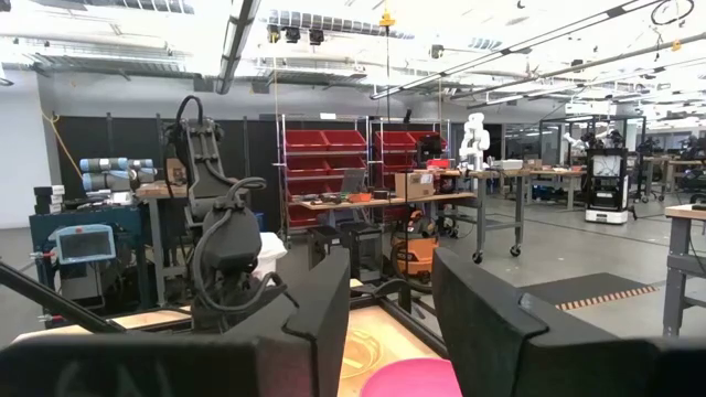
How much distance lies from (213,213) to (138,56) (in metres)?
4.791

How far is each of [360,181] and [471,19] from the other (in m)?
2.383

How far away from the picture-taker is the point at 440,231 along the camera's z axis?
4.485 m

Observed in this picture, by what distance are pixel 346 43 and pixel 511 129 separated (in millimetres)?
2956

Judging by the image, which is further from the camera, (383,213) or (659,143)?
(659,143)

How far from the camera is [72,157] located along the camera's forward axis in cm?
355.6

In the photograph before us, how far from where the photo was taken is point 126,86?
14.609 feet

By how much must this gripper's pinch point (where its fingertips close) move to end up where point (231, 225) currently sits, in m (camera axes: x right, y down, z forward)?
(-0.143, 0.008, 0.274)

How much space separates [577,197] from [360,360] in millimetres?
6611

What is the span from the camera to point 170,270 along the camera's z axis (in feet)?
8.590

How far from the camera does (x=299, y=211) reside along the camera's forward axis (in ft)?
12.271

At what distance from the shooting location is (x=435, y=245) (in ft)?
10.684

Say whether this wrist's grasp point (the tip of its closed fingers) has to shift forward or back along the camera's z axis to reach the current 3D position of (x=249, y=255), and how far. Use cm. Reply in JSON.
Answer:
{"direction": "forward", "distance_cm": 26.9}

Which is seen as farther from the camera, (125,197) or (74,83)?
(74,83)

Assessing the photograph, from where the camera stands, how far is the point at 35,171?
3850 millimetres

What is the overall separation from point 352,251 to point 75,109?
3800 millimetres

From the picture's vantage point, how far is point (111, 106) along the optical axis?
436.5cm

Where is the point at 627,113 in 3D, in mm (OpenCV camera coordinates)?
(4197, -1354, 5477)

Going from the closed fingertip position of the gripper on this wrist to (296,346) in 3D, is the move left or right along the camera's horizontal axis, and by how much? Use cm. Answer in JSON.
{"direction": "left", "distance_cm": 1.9}

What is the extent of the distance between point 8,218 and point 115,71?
6.669ft

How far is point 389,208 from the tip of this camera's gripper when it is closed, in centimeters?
341.1

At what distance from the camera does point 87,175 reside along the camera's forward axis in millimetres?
2289

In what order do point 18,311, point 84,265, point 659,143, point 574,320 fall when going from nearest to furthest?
point 574,320, point 84,265, point 18,311, point 659,143

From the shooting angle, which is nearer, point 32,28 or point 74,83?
point 32,28

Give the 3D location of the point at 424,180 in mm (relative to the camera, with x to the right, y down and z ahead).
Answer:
(653, -193, 3381)

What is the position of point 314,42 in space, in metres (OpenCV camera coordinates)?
(-0.504, -2.004, 4.524)

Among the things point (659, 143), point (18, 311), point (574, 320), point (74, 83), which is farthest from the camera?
point (659, 143)
